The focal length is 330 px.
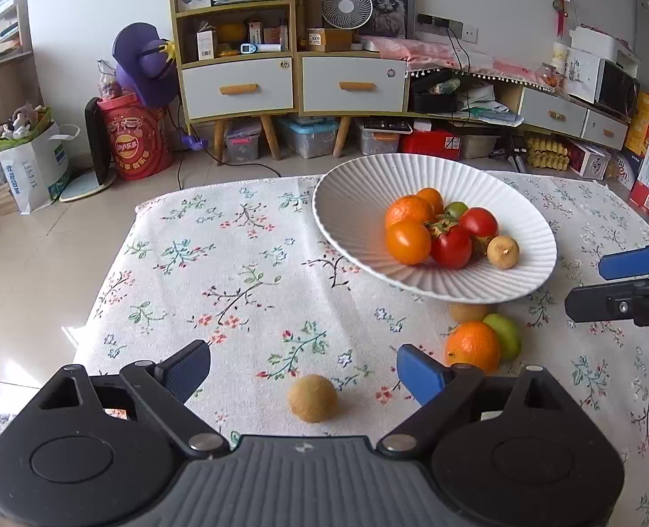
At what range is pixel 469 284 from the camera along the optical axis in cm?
20.7

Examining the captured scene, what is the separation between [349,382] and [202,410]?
0.287 ft

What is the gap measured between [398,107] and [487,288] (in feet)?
3.42

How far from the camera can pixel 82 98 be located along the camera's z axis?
1.00 m

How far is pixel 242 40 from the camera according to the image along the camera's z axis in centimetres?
93.1

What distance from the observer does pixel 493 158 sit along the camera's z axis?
49.70 inches

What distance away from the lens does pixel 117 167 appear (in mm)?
1056

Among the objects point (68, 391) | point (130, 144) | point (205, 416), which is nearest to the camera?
point (68, 391)

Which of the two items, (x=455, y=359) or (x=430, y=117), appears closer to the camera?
(x=455, y=359)

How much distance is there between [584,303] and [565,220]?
0.915 feet

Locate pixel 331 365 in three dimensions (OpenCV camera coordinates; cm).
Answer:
(0.5, 6.2, 19.3)

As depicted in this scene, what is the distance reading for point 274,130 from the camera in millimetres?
1149

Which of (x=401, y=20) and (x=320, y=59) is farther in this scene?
(x=401, y=20)

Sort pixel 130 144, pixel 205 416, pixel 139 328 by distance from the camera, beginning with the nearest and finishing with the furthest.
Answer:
pixel 205 416 < pixel 139 328 < pixel 130 144

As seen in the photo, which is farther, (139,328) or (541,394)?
(139,328)

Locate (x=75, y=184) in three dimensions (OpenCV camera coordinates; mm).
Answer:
(-1034, -340, 1058)

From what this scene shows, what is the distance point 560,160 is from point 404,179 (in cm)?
153.1

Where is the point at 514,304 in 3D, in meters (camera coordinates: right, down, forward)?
(0.150, 0.031, 0.226)

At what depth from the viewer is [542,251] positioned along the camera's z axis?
0.22 m

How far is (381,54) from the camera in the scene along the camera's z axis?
3.038 ft

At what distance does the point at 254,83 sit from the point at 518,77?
3.341 ft

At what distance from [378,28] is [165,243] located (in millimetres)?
1245

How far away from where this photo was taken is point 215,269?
0.25 metres
